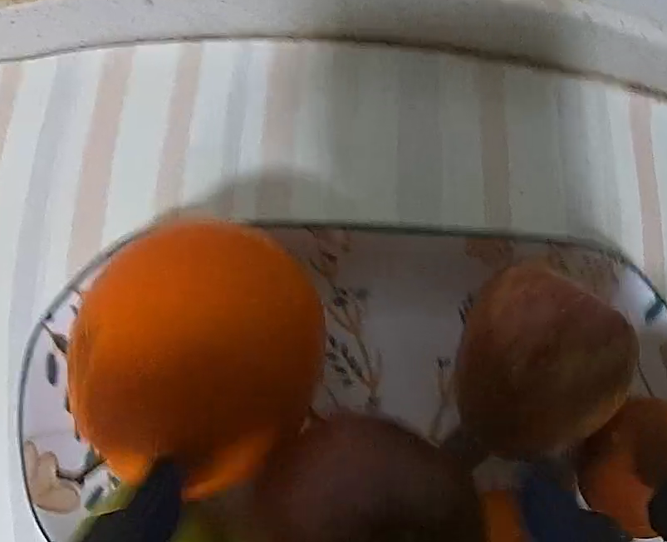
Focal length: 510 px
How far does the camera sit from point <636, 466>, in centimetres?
13.2
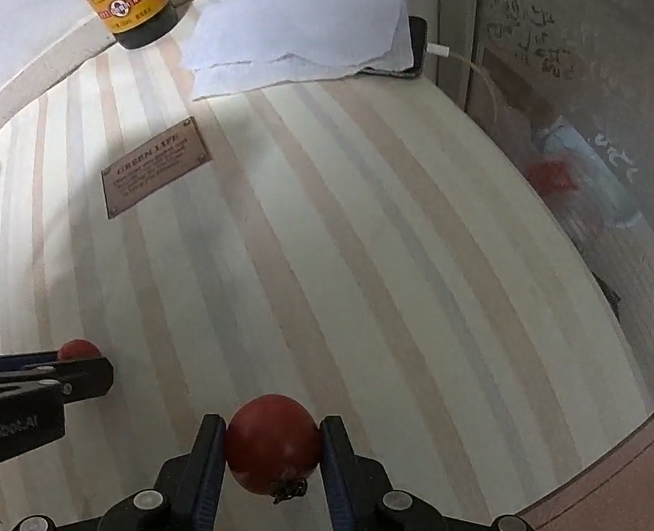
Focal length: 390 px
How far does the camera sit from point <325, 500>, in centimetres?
12.8
